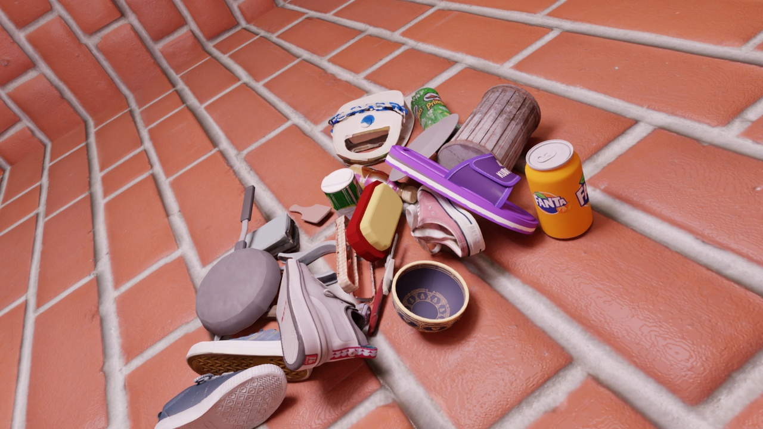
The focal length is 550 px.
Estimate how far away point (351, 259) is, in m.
0.945
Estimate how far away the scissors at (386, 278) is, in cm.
88.9
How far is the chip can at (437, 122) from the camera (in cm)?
119.5
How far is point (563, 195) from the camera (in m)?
0.787
